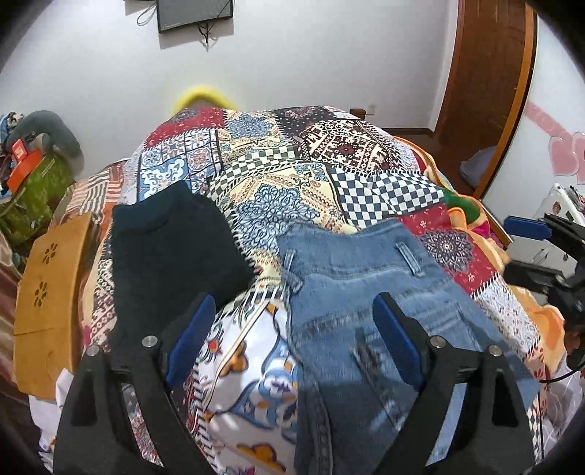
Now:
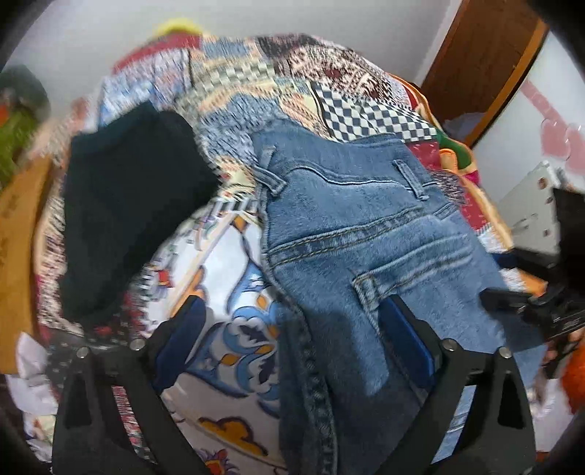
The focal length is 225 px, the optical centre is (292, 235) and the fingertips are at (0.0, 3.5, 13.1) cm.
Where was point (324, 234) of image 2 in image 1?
[328, 319]
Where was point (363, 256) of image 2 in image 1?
[358, 332]
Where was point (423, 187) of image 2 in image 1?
[421, 265]
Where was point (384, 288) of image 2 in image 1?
[376, 351]
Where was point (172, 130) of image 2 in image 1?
[209, 216]
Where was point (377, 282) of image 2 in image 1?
[370, 348]
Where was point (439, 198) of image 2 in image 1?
[435, 272]
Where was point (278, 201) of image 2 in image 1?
[297, 298]
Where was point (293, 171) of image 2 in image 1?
[308, 274]
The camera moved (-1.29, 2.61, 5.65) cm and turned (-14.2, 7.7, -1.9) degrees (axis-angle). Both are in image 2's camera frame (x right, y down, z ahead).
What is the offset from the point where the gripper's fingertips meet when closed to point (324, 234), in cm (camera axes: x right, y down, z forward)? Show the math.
Same point in image 1: (328, 319)
Lens distortion: too large to triangulate
Estimated depth: about 13.0 cm
Right of the camera = (x - centre x) * depth / focal length = (324 - 292) * 13.0 / 225 = 1.8 cm
Down from the camera = (y - centre y) * depth / focal length = (234 - 235) * 13.0 / 225 = -0.1 cm
From the fingertips = (right, down, depth) - fingertips = (1.8, -0.1, 13.0) - (0.0, 3.5, 13.1) = (1.8, -3.6, -0.1) cm
If I closed now, would that point be between the fingertips? no
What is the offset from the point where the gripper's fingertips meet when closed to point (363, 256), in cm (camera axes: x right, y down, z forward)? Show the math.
Same point in image 1: (358, 332)
Lens distortion: too large to triangulate
Estimated depth: about 12.3 cm
Right of the camera = (x - centre x) * depth / focal length = (363 - 292) * 12.3 / 225 = 3.9 cm
Down from the camera = (y - centre y) * depth / focal length = (256 - 235) * 12.3 / 225 = 1.1 cm
From the fingertips = (right, down, depth) - fingertips = (3.9, 1.1, 12.3) - (0.0, 3.5, 13.1) = (3.9, -2.4, -0.8) cm
If I closed now, would that point be between the fingertips? no
